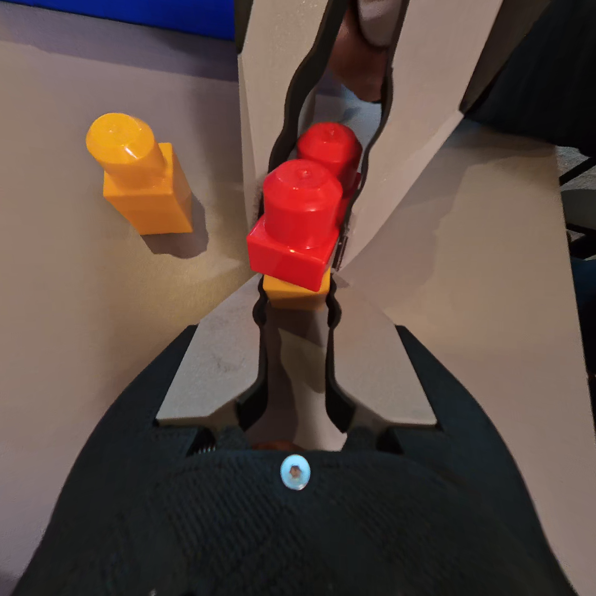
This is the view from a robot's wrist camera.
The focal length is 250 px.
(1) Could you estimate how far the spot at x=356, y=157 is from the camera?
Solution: 9.8 centimeters
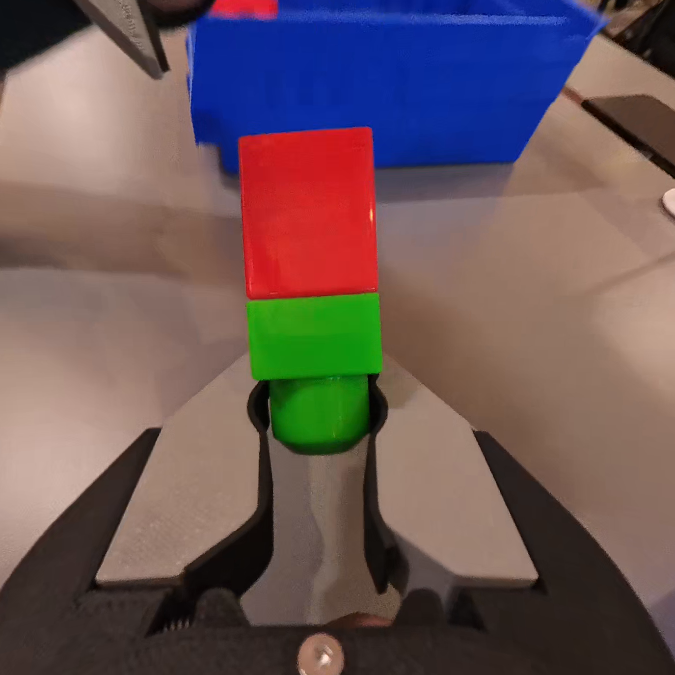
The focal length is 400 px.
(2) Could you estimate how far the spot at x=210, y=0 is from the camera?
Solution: 18.3 centimeters
